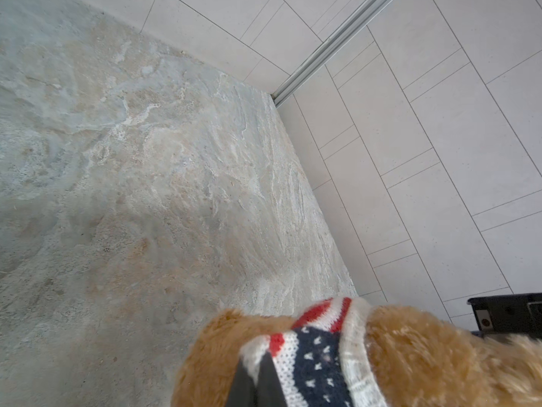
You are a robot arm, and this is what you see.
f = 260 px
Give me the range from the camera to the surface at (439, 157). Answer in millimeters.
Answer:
662 mm
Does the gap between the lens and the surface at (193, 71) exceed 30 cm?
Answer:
yes
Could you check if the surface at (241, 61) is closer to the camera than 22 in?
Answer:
no
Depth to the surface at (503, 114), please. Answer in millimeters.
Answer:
600 mm
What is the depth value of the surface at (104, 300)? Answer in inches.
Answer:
9.9 in
